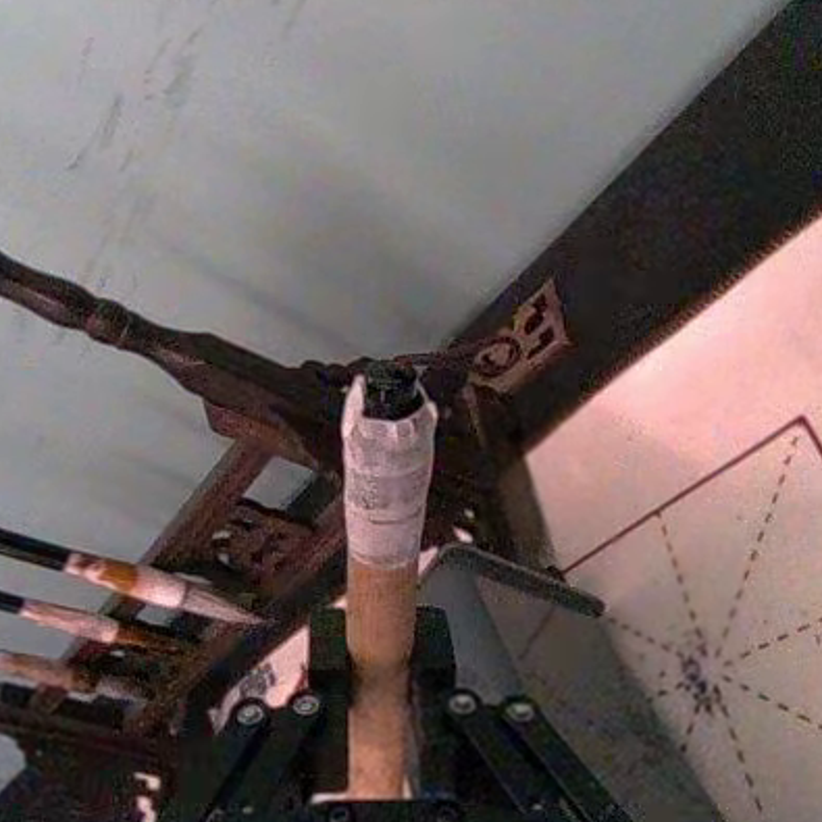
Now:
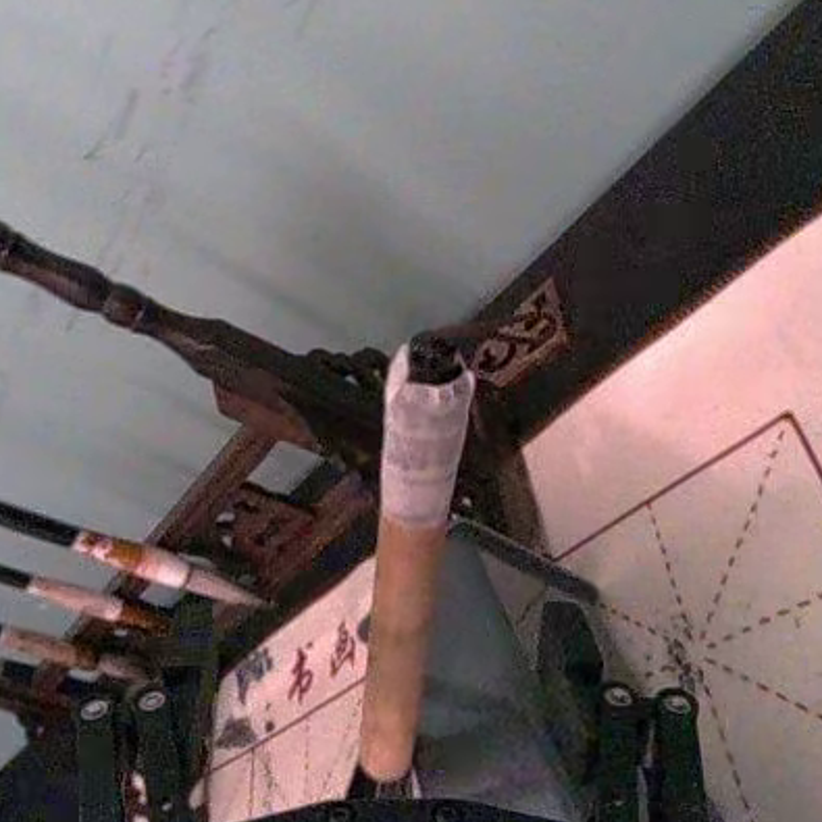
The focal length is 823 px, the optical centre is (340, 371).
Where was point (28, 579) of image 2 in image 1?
[20, 603]
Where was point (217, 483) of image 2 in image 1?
[212, 500]
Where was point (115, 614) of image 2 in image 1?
[111, 636]
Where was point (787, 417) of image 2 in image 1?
[801, 421]
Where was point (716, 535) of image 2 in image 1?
[730, 547]
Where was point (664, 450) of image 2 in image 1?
[674, 457]
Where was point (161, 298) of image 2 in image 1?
[147, 312]
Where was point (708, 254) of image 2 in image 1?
[712, 253]
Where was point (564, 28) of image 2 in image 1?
[558, 22]
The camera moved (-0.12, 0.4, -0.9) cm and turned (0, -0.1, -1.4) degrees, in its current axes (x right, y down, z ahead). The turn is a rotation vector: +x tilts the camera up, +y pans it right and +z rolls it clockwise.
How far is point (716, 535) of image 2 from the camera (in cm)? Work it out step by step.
In image 1: (730, 547)
Lens distortion: small
With the camera's turn undone = (730, 547) rotated by (0, 0.1, 1.4) degrees = (727, 557)
Shift in y = 557 - 535 = 22 px
Pixels from centre = 557 - 371 = 186 px
Depth = (focal length × move down - pixels from centre × move ahead) / shift = (823 × 0.4 - 186 × (-0.9)) / 22 = (329.2 - (-167.4)) / 22 = 496.6 / 22 = 22.6 cm
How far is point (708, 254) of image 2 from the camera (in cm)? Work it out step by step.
In image 1: (712, 253)
Lens distortion: small
With the camera's turn undone = (712, 253) rotated by (0, 0.1, 1.4) degrees = (717, 262)
Shift in x = 717 - 708 = 9 px, too small to triangulate
Depth ≈ 27.6 cm
